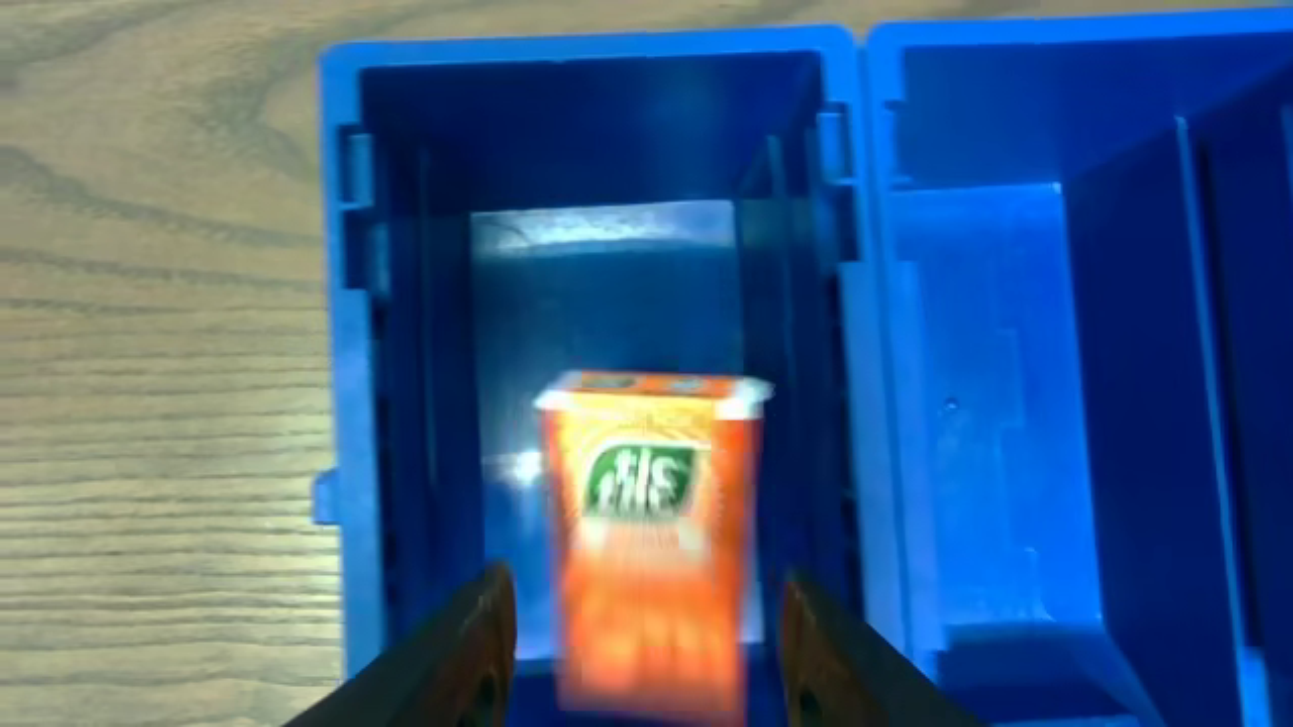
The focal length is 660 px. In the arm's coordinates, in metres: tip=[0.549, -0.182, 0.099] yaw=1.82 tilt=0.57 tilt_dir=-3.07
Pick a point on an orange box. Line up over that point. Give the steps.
Orange box: pixel (651, 528)
Going straight down, the gripper lands at: (621, 547)
Error right in the picture: about 0.006 m
Error up in the picture: about 0.005 m
Picture right, in the arm's axes = (cos(yaw), sin(yaw)) = (cos(1.82), sin(1.82)) = (-0.247, 0.969)
Picture up, in the arm's axes = (-sin(yaw), cos(yaw)) = (-0.969, -0.247)
Move = error right * picture right + error up * picture up = 0.006 * (-0.247, 0.969) + 0.005 * (-0.969, -0.247) = (-0.006, 0.005) m
Goal = tip + move = (0.549, -0.182) + (-0.006, 0.005) = (0.543, -0.177) m
Distance to move = sqrt((-0.006)^2 + 0.005^2) = 0.008 m
Lined up already (within 0.02 m)? 0.008 < 0.02, so yes
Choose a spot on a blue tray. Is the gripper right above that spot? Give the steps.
Blue tray: pixel (609, 63)
Going straight down, the gripper lands at: (621, 547)
Error right in the picture: about -0.006 m
Error up in the picture: about 0.094 m
Picture right, in the arm's axes = (cos(yaw), sin(yaw)) = (cos(1.82), sin(1.82)) = (-0.247, 0.969)
Picture up, in the arm's axes = (-sin(yaw), cos(yaw)) = (-0.969, -0.247)
Move = error right * picture right + error up * picture up = -0.006 * (-0.247, 0.969) + 0.094 * (-0.969, -0.247) = (-0.090, -0.029) m
Goal = tip + move = (0.549, -0.182) + (-0.090, -0.029) = (0.459, -0.211) m
Distance to move = sqrt((-0.090)^2 + (-0.029)^2) = 0.095 m
Lined up (within 0.02 m)? 0.095 >= 0.02, so no
